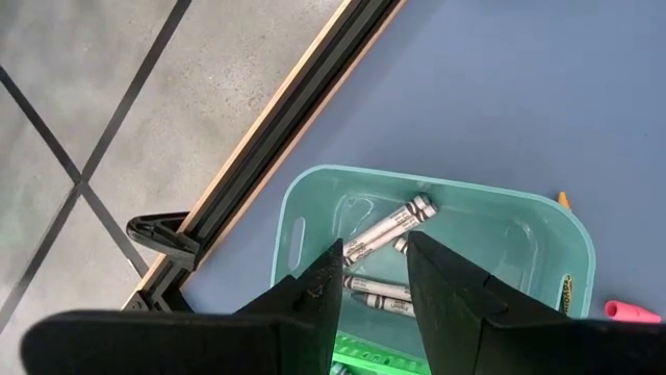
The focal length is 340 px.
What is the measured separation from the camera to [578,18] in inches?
7.66

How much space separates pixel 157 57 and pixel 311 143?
4.784ft

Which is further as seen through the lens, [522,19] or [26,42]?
[26,42]

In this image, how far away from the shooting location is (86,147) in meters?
1.581

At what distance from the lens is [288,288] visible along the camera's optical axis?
0.068m

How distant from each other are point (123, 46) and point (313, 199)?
1.707m

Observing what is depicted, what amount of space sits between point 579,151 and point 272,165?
20.5 cm

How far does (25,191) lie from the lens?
69.85 inches

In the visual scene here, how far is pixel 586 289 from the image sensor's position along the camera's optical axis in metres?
0.141

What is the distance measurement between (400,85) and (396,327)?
0.537ft

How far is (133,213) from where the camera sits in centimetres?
145.0

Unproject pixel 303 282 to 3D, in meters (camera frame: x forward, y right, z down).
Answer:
(0.070, -0.007, 0.019)

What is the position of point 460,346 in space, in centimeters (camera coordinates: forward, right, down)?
(6.8, 2.5, 3.2)

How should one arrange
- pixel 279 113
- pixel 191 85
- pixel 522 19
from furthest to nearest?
pixel 191 85
pixel 279 113
pixel 522 19

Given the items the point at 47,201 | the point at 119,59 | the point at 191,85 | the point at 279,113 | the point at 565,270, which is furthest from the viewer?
the point at 47,201

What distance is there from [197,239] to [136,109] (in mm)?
1446

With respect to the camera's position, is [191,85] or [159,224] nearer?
[159,224]

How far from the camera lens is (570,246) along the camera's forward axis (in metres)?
0.158

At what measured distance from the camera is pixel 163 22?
54.96 inches

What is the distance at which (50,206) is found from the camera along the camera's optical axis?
1.690 metres

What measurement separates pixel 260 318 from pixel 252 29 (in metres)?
1.372

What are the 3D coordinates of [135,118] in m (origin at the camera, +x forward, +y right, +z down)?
(1.451, -0.869, -0.314)

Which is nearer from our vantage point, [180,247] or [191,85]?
[180,247]
